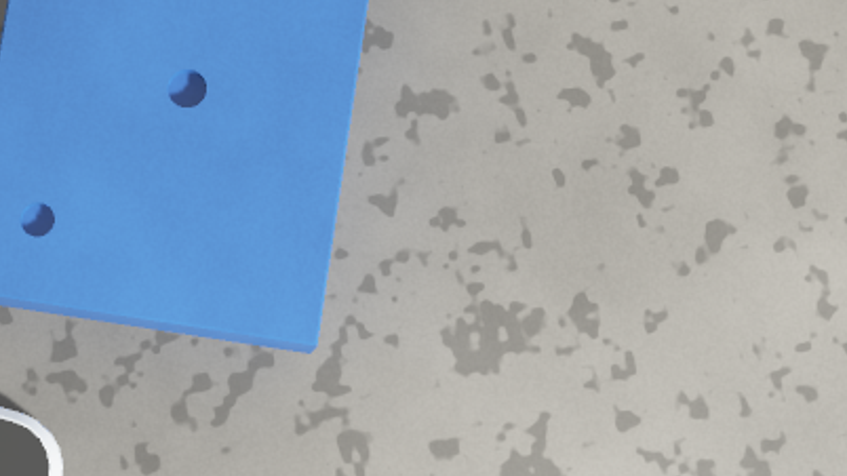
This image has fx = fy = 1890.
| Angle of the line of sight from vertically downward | 9° |
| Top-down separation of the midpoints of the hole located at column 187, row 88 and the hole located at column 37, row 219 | 4 centimeters |
